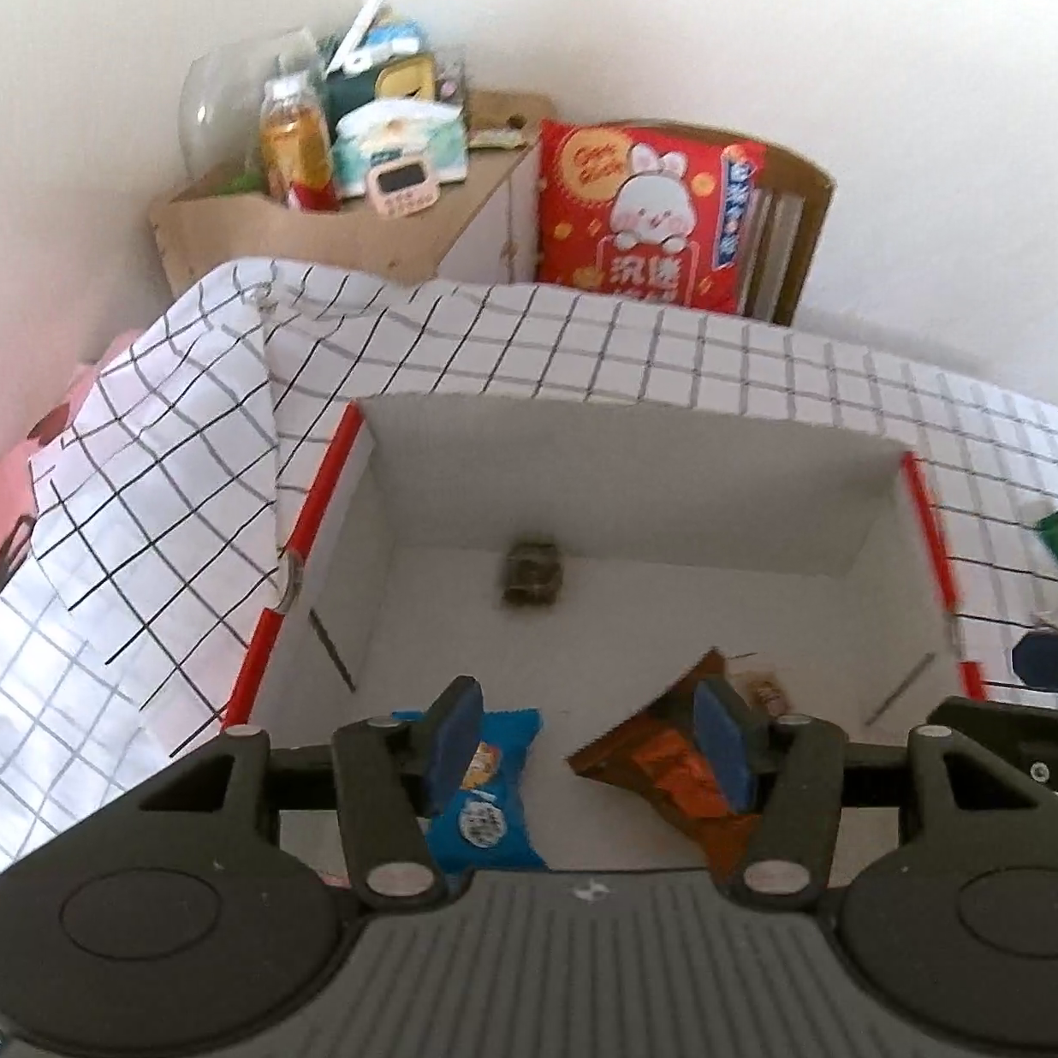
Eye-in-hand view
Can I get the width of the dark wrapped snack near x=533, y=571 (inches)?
roughly 1.3 inches
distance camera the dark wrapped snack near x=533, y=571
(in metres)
It's roughly 0.331 metres from the lens.
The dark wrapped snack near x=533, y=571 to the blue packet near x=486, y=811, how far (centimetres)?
That's roughly 13.2 centimetres.
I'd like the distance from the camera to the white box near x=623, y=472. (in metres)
The depth is 0.318 metres.
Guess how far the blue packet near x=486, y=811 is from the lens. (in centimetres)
23.7 centimetres, roughly.
